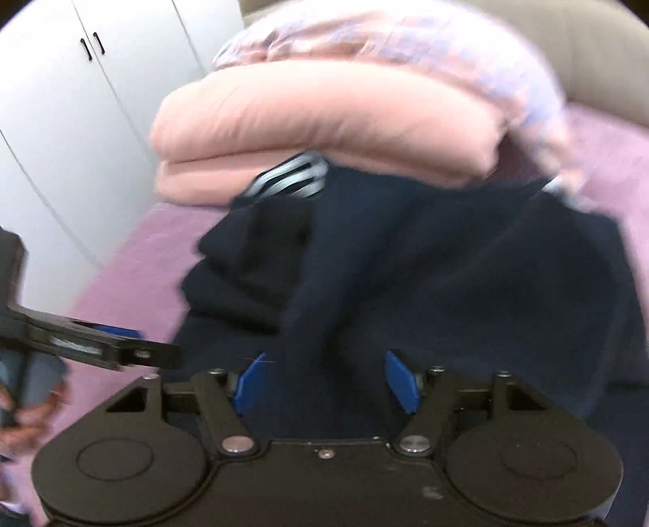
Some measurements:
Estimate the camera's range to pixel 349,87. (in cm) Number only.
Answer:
25.3
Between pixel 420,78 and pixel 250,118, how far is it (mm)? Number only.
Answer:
191
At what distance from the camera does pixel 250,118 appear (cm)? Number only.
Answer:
29.8
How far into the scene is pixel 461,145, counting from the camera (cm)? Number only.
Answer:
23.3
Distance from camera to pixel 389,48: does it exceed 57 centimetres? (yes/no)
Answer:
no
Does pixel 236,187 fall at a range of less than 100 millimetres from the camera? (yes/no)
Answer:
no
